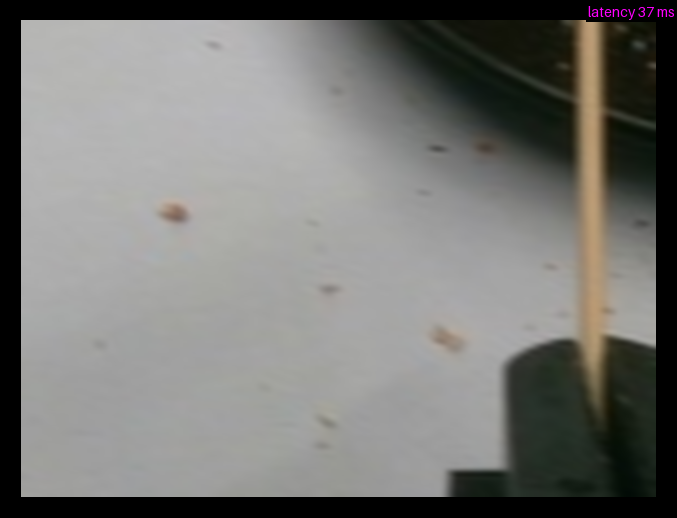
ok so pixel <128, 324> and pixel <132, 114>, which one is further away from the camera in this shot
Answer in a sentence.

Between pixel <128, 324> and pixel <132, 114>, the one lying at greater depth is pixel <132, 114>.

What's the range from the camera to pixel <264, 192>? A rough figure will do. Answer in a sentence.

The camera is separated from pixel <264, 192> by 0.18 metres.

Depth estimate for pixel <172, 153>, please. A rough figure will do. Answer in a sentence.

Measured from the camera, pixel <172, 153> is 0.19 metres away.

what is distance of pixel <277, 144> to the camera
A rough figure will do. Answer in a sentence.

Pixel <277, 144> is at a depth of 0.19 metres.

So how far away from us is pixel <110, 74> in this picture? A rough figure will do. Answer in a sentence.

Pixel <110, 74> sits 0.20 metres from the camera.

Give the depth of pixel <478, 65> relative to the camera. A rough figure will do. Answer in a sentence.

The camera is separated from pixel <478, 65> by 0.17 metres.

